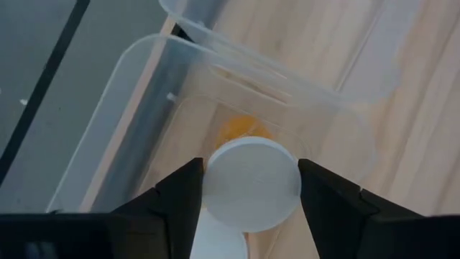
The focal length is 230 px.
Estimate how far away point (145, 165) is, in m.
0.193
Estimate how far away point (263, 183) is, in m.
0.096
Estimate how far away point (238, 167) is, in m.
0.095
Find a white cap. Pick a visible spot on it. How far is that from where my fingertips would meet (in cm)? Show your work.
Where the fingertips would meet: at (253, 172), depth ≈ 11.0 cm
White cap: at (251, 182), depth ≈ 9.6 cm
Forward = object depth − fingertip depth = 9.6 − 11.0 = -1.4 cm
Right of the fingertips ≈ -0.2 cm
Down from the fingertips ≈ 0.2 cm
Distance = √(forward² + right² + down²) = √((-1.4)² + (-0.2)² + 0.2²) = 1.4 cm
